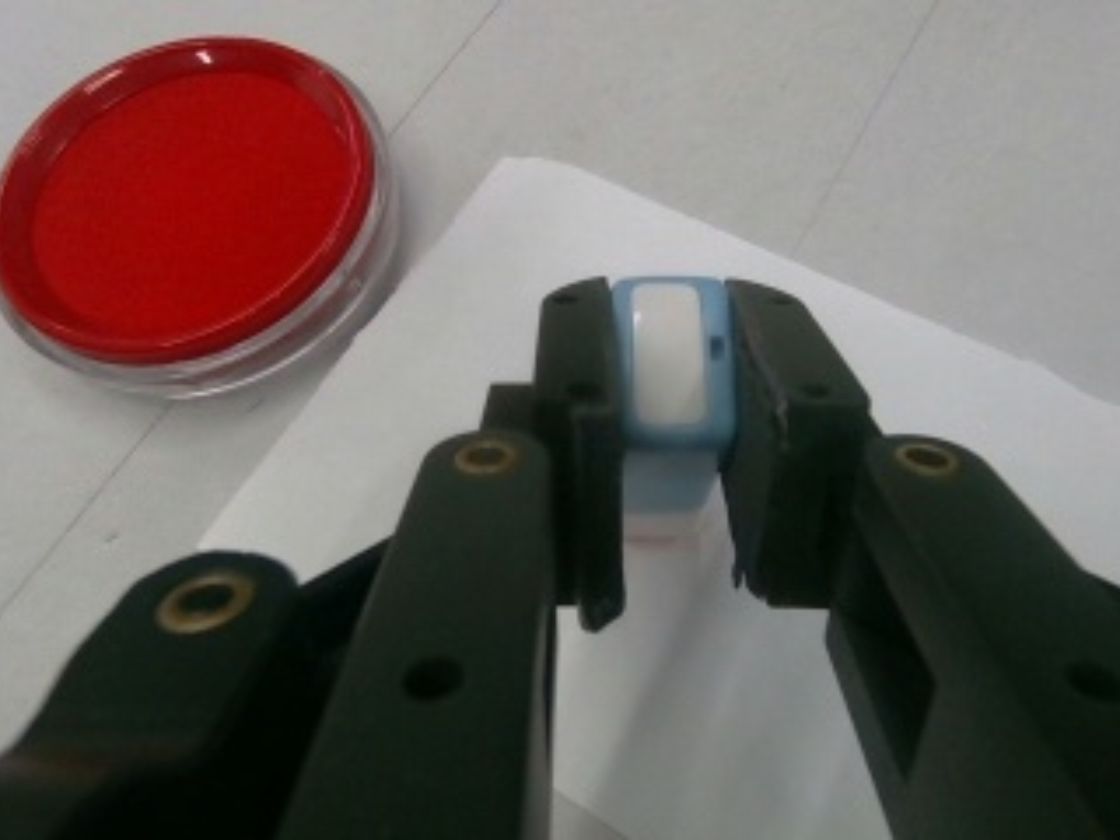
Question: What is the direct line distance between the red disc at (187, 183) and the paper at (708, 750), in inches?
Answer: 5.6 in.

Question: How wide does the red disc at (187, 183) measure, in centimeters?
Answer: 7.4 cm.

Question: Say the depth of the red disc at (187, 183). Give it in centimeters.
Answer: 15.0 cm.

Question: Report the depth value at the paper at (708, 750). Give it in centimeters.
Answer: 11.7 cm.

